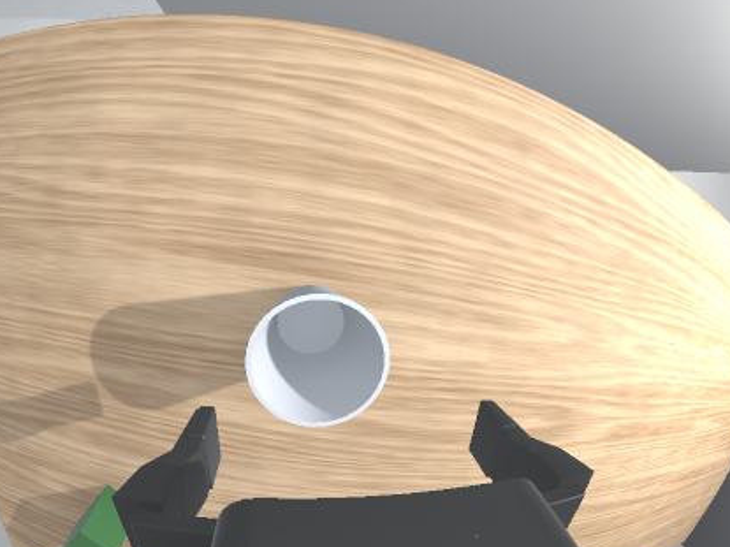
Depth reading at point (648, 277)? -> 33.7 centimetres
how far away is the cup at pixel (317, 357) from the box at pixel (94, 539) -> 25.9 centimetres
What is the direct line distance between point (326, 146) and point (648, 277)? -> 36.1 centimetres
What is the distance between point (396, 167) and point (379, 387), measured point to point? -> 15.5 centimetres
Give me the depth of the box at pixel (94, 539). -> 19.8 centimetres
